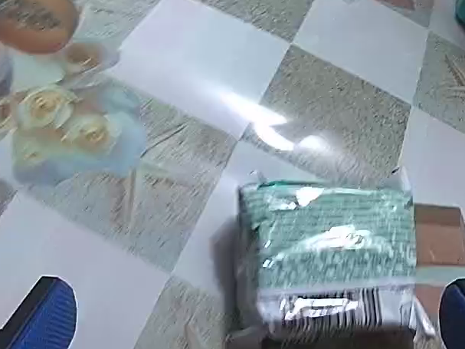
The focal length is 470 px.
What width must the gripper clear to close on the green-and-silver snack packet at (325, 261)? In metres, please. roughly 0.062 metres
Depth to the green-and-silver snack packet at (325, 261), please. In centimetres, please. That's 14.6 centimetres.
